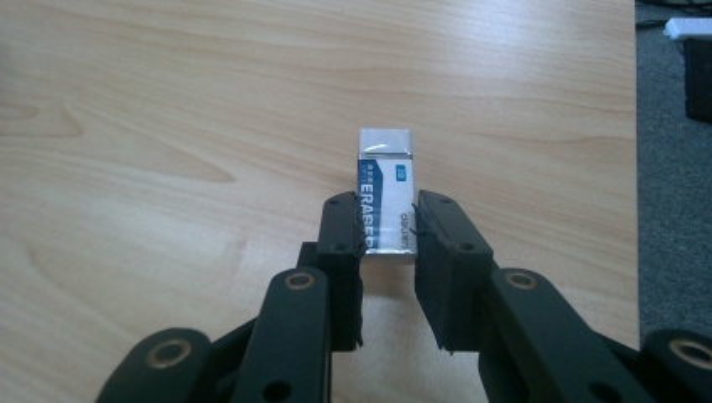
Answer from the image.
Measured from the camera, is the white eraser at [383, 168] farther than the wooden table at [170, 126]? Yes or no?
No

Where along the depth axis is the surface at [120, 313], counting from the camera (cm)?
~12.0 cm

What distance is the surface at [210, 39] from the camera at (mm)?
~179 mm

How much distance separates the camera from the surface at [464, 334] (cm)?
~7.8 cm

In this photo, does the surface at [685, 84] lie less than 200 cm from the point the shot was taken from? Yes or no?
Yes

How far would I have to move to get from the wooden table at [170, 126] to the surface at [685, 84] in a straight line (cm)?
~136.4 cm

